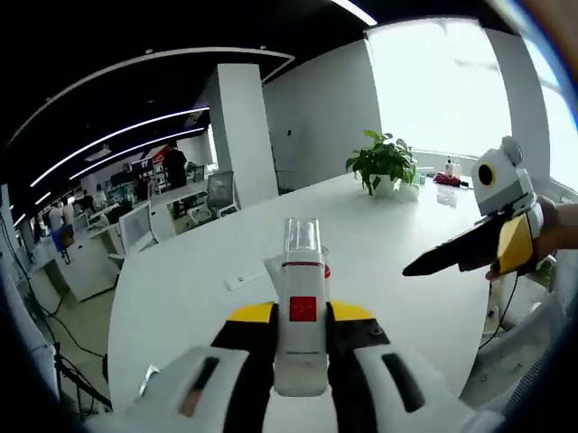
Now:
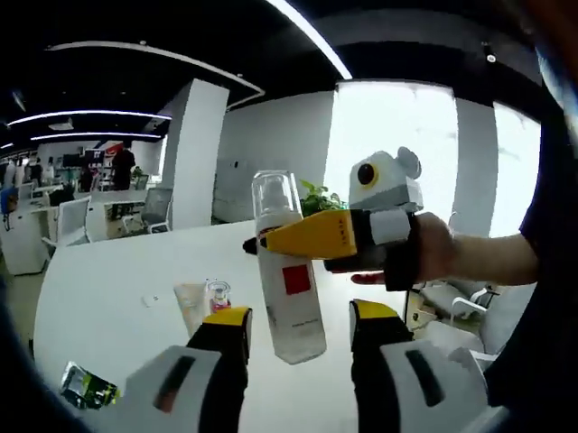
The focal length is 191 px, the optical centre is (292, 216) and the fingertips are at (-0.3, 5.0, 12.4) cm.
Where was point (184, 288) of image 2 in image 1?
[274, 260]
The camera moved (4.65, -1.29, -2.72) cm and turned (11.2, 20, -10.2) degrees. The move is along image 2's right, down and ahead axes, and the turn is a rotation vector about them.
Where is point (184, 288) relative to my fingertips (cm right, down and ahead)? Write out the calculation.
In image 1: (274, 260)
Lens distortion: too large to triangulate
Depth ≈ 25.2 cm
Right of the camera ≈ -17.1 cm
Down from the camera ≈ 11.4 cm
Offset = (right, down, depth) - fingertips = (-17.1, 11.4, 25.2) - (-0.3, 5.0, 12.4) = (-16.8, 6.4, 12.8) cm
Would closing now pinch that exact spot? no
